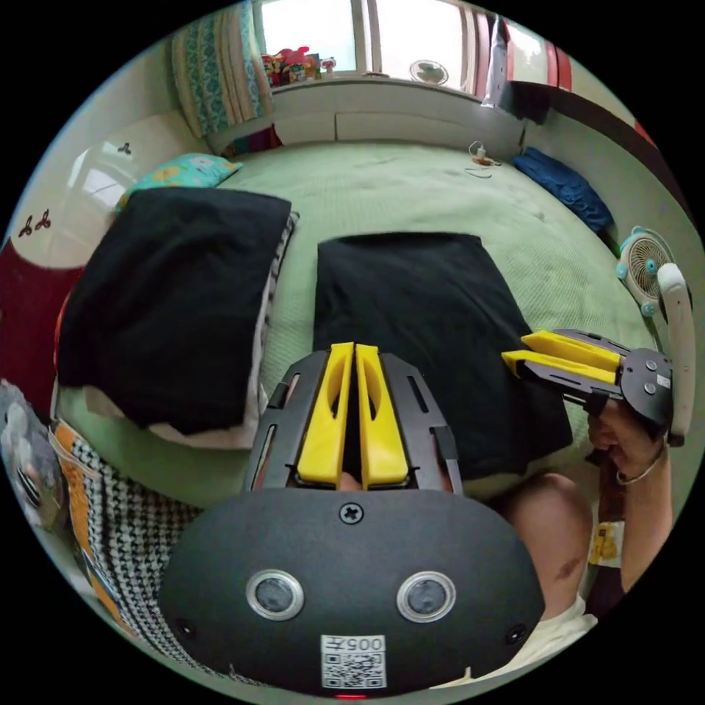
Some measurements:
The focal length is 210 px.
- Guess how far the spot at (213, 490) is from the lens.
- Somewhere near 20 centimeters.
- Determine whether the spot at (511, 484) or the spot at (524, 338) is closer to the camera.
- That's the spot at (511, 484).
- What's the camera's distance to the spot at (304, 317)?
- It's about 28 centimeters away.
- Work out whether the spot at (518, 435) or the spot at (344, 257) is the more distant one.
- The spot at (344, 257) sits farther back.
